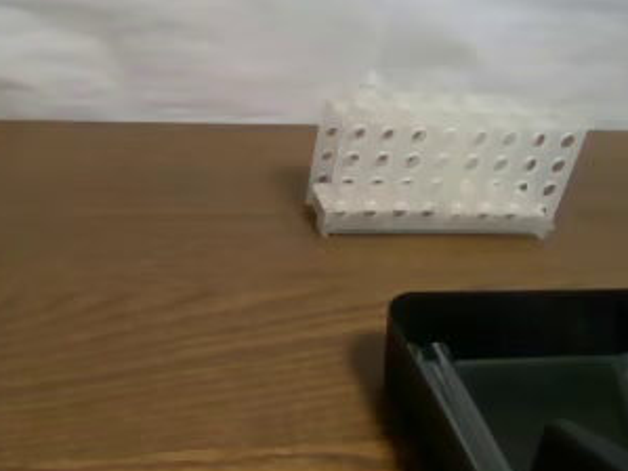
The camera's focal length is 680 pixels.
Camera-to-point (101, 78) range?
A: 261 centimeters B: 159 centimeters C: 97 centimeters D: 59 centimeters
D
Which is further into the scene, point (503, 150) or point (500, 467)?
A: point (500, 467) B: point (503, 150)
B
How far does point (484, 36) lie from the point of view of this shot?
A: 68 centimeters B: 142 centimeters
A
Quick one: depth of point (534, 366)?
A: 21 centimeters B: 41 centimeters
B
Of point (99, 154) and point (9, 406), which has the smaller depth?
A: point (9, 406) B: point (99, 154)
A
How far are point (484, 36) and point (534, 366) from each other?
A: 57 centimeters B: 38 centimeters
B
